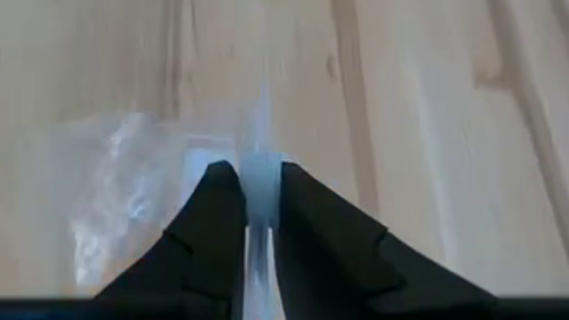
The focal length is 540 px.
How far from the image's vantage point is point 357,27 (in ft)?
1.092

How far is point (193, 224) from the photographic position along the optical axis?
7.8 cm

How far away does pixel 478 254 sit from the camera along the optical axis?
0.310 m

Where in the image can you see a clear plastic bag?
[133,181]

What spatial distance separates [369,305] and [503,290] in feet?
0.890

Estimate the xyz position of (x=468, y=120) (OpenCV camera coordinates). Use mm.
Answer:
(107, -25, 336)

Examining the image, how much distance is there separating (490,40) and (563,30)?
59 mm

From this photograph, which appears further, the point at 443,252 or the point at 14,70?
the point at 443,252

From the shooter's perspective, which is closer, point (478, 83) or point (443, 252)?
point (443, 252)

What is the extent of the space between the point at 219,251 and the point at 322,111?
242 mm

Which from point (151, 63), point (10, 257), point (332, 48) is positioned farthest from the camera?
point (332, 48)

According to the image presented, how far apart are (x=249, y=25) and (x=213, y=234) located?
0.829ft

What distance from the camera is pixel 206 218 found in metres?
0.080

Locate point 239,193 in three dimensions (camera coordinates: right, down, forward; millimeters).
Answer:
(-8, 5, 91)

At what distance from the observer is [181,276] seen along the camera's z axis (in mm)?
64

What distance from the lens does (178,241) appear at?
72mm

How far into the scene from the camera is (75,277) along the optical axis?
0.796 feet

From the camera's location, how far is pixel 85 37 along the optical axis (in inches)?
10.93
